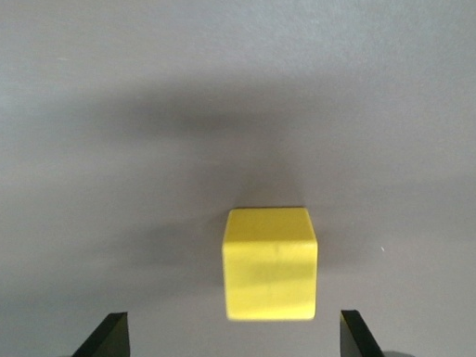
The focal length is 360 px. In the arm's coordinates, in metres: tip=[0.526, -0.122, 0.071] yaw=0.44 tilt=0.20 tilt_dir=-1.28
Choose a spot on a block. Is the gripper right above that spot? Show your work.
Block: pixel (269, 262)
Going straight down, the gripper lands at: (239, 279)
Offset right in the image: about 0.016 m
Offset up in the image: about 0.010 m
Image right, in the arm's axes = (cos(yaw), sin(yaw)) = (cos(0.44), sin(0.44)) = (0.905, 0.426)
Image up, in the arm's axes = (-sin(yaw), cos(yaw)) = (-0.426, 0.905)
Move = offset right * image right + offset up * image up = 0.016 * (0.905, 0.426) + 0.010 * (-0.426, 0.905) = (0.010, 0.016) m
New position = tip + move = (0.526, -0.122) + (0.010, 0.016) = (0.536, -0.106) m
Length of the move = sqrt(0.010^2 + 0.016^2) = 0.019 m
Lined up (within 0.02 m)? 0.019 < 0.02, so yes
